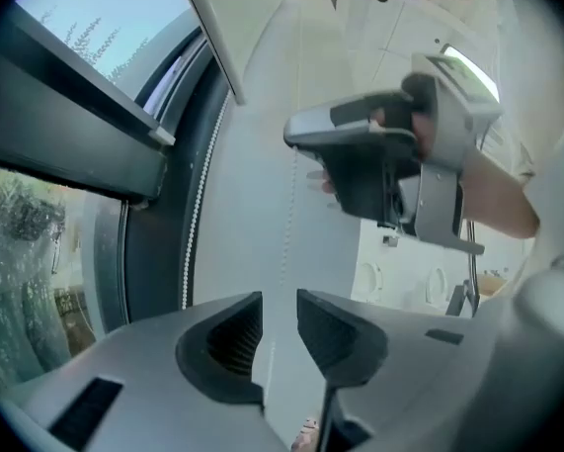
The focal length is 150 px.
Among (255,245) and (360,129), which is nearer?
(360,129)

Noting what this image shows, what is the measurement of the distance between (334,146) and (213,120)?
184mm

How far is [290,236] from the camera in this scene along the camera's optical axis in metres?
0.194

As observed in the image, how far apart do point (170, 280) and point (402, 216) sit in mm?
267

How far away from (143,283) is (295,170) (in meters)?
0.282

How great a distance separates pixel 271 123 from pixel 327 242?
0.193 m

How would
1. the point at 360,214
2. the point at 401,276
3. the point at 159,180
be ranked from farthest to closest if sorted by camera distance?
the point at 401,276, the point at 159,180, the point at 360,214

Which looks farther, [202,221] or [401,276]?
[401,276]

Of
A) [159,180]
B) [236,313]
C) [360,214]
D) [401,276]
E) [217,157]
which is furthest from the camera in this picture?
[401,276]

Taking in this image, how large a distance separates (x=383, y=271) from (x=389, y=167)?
1892 mm

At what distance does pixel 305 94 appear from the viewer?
0.195 meters

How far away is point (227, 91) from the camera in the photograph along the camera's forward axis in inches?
7.50

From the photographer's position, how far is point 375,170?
0.370ft

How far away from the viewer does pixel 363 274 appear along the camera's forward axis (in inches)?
56.72

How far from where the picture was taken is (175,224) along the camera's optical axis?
0.170 m

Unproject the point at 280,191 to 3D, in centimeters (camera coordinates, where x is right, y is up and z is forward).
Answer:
(-0.3, 4.6, 19.4)

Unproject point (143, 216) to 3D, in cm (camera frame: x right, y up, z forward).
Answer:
(-20.2, 1.3, 17.0)

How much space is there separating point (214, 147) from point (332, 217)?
20.4cm

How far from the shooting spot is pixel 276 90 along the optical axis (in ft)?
0.656

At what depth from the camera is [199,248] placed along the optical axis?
0.203m

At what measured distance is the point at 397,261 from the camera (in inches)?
59.98

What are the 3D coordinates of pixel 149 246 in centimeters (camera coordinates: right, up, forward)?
(-18.9, -3.1, 17.0)
